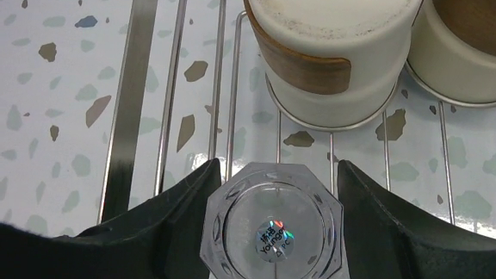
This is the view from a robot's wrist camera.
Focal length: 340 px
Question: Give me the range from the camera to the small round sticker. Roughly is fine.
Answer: Approximately 11 cm

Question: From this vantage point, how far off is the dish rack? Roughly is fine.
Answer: Approximately 20 cm

